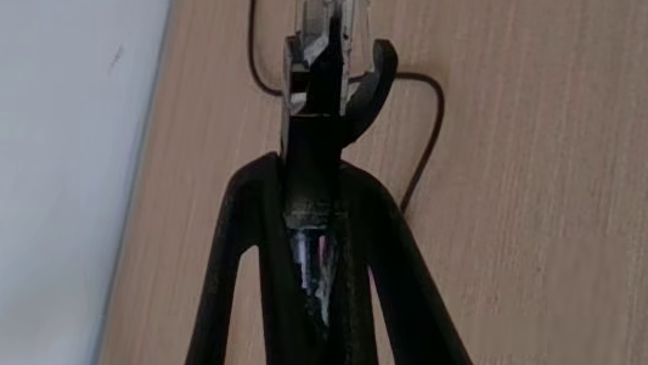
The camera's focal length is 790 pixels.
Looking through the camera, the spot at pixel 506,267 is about 0.394 meters away.
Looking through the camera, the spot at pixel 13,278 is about 0.432 meters away.
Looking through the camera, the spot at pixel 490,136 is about 0.419 meters away.
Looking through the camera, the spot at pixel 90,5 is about 0.469 meters away.
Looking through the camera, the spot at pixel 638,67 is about 0.387 meters away.
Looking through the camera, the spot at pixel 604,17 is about 0.403 meters away.
